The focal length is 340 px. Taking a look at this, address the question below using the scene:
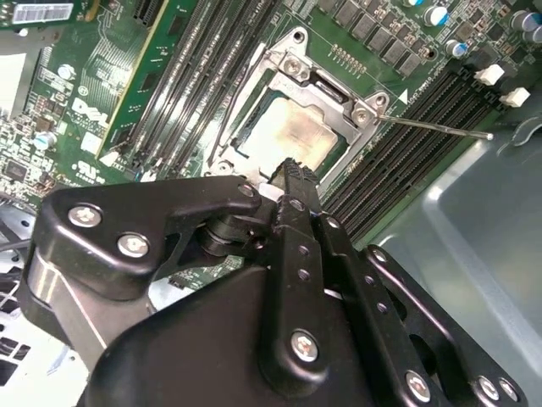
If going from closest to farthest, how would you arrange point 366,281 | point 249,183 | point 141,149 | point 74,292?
point 74,292, point 366,281, point 249,183, point 141,149

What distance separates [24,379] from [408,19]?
0.306 metres

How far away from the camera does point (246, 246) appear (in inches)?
4.44

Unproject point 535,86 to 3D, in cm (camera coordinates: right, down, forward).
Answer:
(14.3, -6.2, 17.8)

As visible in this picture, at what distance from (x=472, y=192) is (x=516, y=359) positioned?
91 millimetres

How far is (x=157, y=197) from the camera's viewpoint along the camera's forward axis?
87 millimetres

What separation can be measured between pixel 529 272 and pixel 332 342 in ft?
0.373

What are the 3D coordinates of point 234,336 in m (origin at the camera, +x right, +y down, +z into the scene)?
(-0.007, 0.026, 0.066)

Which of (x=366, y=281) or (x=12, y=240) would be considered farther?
(x=12, y=240)

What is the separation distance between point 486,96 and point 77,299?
194 mm

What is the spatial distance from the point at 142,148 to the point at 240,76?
7.1 cm

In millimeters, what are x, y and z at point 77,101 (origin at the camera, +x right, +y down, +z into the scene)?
(-107, -56, 186)

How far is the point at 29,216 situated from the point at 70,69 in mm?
126

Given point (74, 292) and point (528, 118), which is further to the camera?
point (528, 118)

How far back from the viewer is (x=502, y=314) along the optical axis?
139mm

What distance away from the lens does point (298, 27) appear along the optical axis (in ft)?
0.539

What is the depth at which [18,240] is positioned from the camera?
0.228 meters

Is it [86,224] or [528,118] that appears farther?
[528,118]

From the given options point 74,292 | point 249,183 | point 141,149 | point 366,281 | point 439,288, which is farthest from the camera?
point 141,149

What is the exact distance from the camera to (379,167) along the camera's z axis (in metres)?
0.203

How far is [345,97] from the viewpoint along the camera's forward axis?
18.2 centimetres

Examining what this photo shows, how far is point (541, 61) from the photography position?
17.3 cm

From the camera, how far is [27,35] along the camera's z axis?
0.421ft
